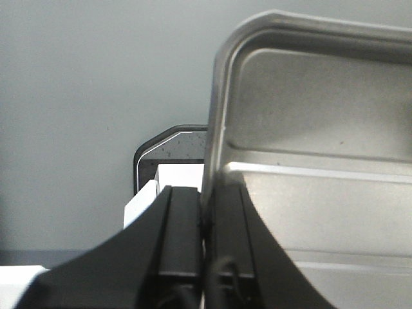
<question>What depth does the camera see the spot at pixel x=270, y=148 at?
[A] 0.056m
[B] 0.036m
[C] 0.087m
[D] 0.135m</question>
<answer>D</answer>
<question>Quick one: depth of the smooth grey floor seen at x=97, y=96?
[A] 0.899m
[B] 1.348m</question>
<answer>A</answer>
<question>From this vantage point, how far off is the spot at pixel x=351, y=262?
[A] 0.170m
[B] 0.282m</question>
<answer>A</answer>
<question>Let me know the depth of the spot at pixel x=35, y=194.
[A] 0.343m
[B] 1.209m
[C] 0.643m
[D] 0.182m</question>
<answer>B</answer>
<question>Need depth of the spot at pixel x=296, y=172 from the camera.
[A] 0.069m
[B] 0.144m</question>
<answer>B</answer>
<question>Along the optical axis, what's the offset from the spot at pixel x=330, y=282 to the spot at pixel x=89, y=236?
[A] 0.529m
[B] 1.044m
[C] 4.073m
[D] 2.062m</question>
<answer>B</answer>
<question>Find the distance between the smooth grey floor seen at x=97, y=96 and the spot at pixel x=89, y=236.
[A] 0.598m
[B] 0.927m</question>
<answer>A</answer>
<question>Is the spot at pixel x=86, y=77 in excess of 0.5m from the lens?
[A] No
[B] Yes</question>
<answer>B</answer>
